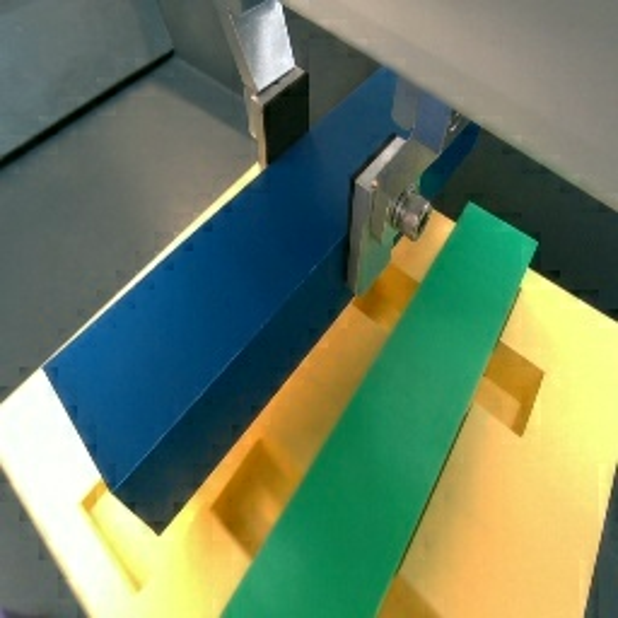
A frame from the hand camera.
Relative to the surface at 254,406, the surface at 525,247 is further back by 6.2 centimeters.
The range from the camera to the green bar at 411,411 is 14.5 centimeters.
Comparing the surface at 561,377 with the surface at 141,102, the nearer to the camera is the surface at 561,377.
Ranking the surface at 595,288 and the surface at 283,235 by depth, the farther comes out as the surface at 595,288.
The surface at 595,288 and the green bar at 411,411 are 19.5 centimeters apart.
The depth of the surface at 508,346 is 19.0 centimeters.
